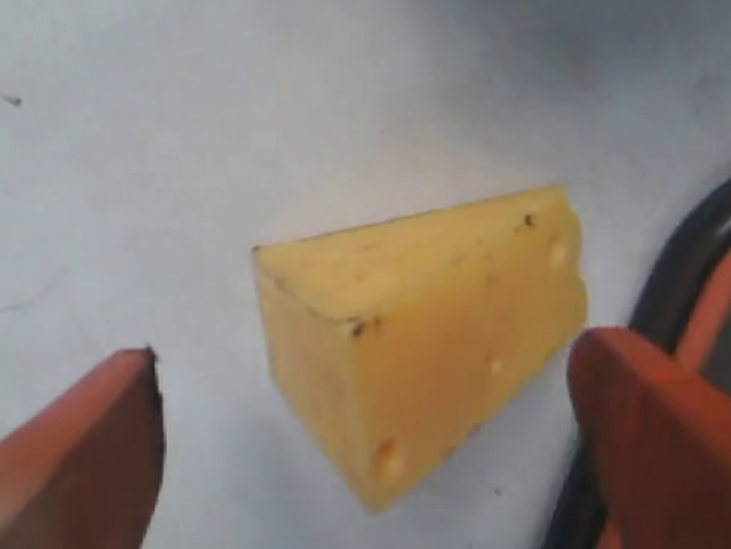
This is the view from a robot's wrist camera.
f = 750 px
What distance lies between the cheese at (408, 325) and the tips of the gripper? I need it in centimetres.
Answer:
1.4
